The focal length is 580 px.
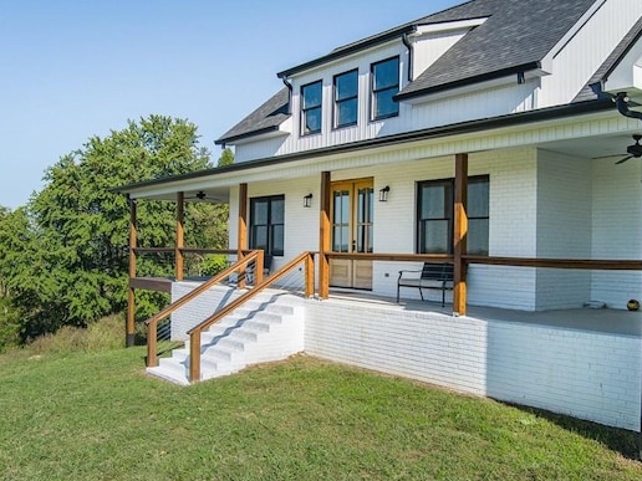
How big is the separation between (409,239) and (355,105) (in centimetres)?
380

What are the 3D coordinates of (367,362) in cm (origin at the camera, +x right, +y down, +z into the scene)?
(76, 197, 938)

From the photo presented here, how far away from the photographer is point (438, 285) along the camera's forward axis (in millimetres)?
10427

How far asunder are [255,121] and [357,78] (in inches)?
173

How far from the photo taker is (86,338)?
65.2 ft

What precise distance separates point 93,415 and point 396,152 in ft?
18.8

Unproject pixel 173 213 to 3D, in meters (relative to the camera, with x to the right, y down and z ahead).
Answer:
(-6.25, -1.16, 25.09)

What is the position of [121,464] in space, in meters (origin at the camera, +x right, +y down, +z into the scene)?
(-2.02, 2.27, 5.98)

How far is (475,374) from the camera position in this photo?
25.4ft

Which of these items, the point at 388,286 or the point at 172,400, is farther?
the point at 388,286

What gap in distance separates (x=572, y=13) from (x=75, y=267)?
65.5 ft

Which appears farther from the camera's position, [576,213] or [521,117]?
[576,213]

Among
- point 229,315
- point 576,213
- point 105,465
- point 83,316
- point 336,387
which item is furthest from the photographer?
point 83,316

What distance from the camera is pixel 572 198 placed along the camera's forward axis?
9.82 metres

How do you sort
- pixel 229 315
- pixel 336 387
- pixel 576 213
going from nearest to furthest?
pixel 336 387 < pixel 576 213 < pixel 229 315

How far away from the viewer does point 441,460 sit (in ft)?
18.1

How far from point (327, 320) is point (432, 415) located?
12.1 ft

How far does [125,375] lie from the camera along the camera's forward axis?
1029cm

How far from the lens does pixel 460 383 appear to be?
7.91 metres

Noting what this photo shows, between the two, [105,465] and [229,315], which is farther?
[229,315]

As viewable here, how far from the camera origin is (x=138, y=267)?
2398cm

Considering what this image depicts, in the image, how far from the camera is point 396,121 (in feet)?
40.4

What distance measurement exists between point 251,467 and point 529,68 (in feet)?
25.2
